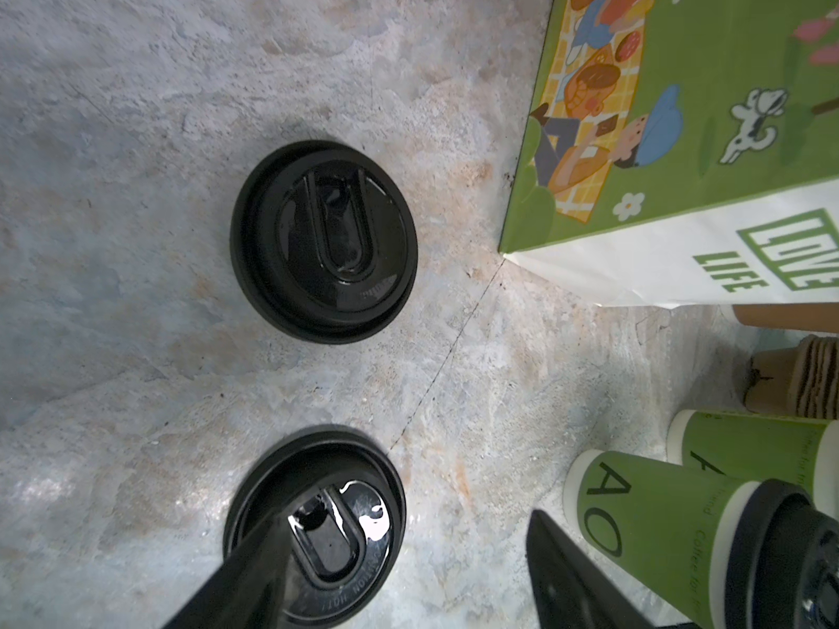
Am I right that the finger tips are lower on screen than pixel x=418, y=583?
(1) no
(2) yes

(1) no

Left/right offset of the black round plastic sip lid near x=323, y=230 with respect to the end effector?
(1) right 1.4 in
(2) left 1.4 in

(2) left 1.4 in

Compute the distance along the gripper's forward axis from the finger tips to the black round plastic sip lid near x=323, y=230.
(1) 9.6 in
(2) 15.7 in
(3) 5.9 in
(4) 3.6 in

(4) 3.6 in

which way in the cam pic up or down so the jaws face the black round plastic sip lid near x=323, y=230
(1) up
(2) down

(1) up

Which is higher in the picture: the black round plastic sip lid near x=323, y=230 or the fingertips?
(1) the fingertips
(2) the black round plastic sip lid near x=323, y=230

(2) the black round plastic sip lid near x=323, y=230

